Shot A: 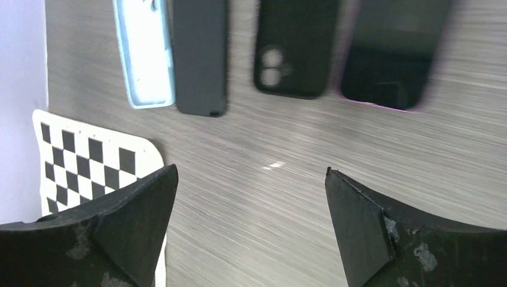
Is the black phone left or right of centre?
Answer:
right
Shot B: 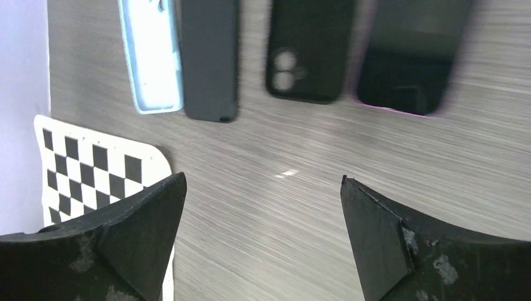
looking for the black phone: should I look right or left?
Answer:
right
